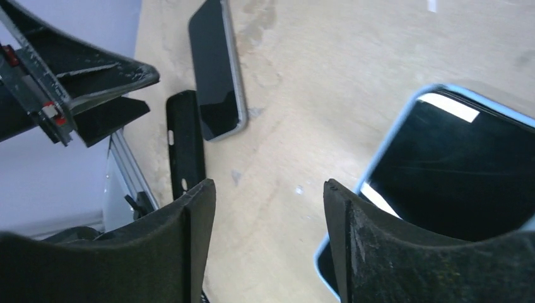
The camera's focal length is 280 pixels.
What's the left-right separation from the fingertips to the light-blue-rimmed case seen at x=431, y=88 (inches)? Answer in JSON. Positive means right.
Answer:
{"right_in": 3.3}
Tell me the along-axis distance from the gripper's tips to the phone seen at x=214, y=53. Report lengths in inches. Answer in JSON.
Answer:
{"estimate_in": 6.9}
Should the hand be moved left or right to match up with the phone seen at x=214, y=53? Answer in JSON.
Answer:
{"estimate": "left"}
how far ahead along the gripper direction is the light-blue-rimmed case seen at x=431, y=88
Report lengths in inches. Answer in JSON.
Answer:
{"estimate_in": 1.3}
